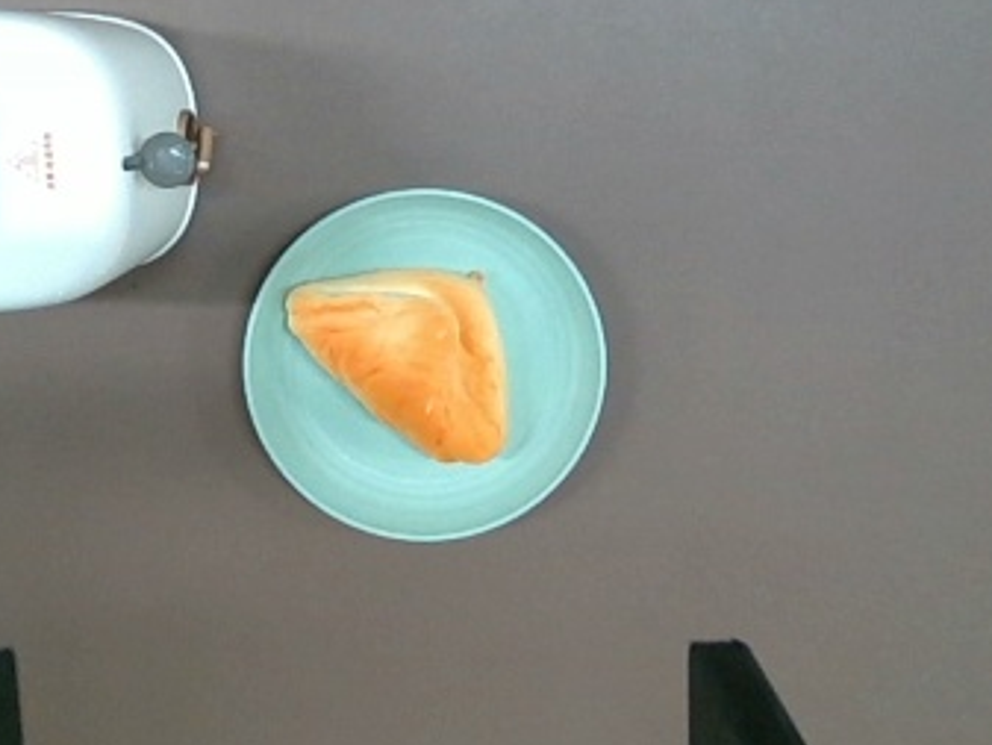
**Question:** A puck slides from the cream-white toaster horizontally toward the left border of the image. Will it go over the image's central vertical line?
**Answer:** No.

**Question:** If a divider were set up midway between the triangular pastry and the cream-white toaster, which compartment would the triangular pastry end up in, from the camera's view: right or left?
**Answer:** Right.

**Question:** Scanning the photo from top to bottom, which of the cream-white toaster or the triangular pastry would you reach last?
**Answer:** The triangular pastry.

